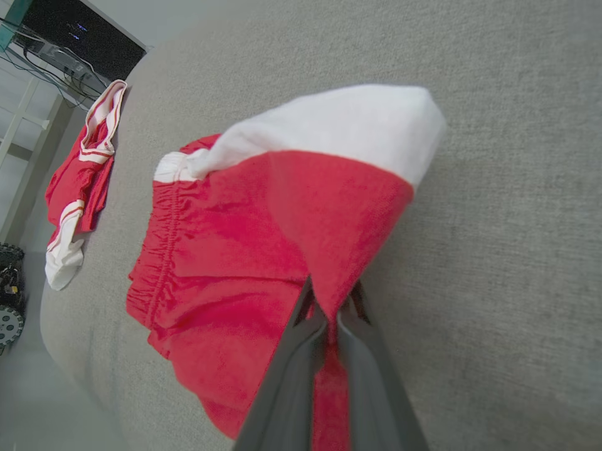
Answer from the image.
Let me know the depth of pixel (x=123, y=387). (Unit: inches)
Roughly 9.2 inches from the viewpoint.
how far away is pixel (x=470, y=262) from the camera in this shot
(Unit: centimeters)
About 11.6 centimeters from the camera.
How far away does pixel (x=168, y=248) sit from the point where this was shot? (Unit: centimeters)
Its depth is about 15.1 centimeters.
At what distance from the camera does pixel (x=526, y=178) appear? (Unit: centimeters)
The camera is 11.3 centimeters from pixel (x=526, y=178).
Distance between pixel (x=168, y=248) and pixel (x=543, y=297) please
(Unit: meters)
Close to 0.155 meters.
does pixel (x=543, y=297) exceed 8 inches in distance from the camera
No
